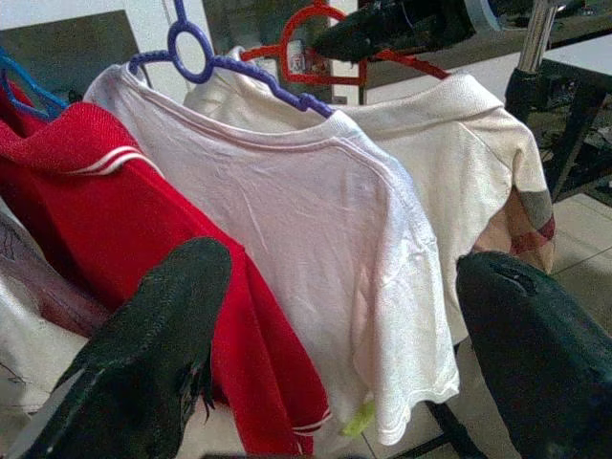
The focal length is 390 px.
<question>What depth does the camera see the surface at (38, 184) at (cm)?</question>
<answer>26.0 centimeters or so.</answer>
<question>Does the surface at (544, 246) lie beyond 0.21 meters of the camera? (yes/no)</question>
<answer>Yes</answer>
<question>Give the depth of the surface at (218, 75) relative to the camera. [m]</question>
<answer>I'd say 0.337 meters.</answer>
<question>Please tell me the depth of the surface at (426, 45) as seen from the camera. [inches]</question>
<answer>Around 9.9 inches.</answer>
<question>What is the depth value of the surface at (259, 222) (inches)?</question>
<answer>It's about 13.2 inches away.</answer>
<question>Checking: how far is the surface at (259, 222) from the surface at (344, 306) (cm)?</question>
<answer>I get 10.8 centimeters.</answer>
